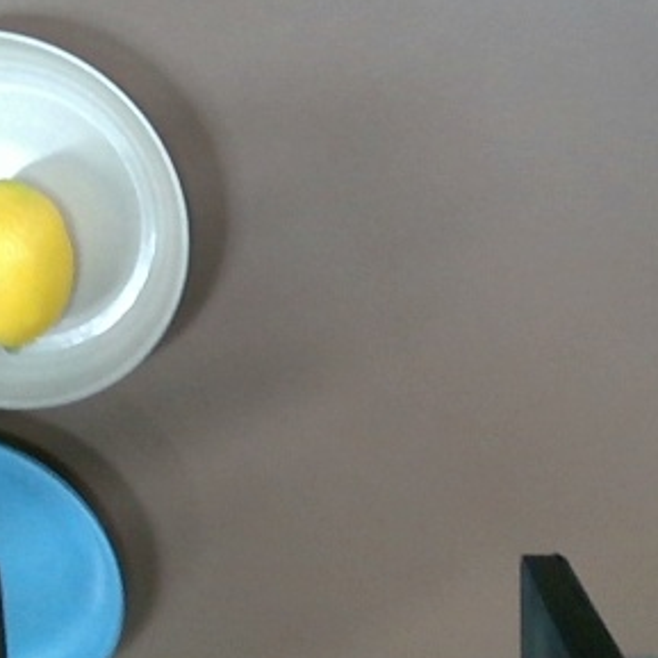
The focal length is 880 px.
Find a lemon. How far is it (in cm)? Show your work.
Position in the image: (7, 265)
Opposite edges: (6, 181), (6, 349)
Apparent span = 349 - 181 = 168 px
Actual span ≈ 8.1 cm
Distance = focal length × actual span / apparent span = 880 × 8.1 / 168 = 42.4 cm
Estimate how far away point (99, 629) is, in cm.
50.0
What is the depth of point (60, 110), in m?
0.439
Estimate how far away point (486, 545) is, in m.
0.492
